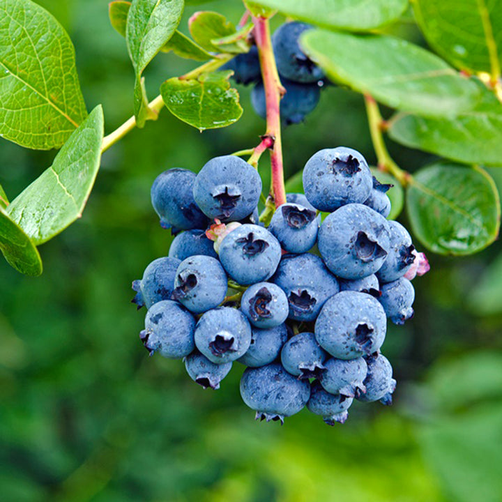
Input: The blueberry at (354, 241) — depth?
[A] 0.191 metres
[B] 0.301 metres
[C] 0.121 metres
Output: [A] 0.191 metres
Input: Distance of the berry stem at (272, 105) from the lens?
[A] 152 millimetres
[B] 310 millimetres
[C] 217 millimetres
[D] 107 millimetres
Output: [C] 217 millimetres
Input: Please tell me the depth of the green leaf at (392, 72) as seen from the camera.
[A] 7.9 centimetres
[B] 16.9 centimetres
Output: [B] 16.9 centimetres
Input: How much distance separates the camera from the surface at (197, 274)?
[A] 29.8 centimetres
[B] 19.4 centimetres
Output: [B] 19.4 centimetres
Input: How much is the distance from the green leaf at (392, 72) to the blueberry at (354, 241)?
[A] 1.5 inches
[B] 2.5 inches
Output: [A] 1.5 inches
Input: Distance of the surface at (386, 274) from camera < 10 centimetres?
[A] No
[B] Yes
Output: [A] No
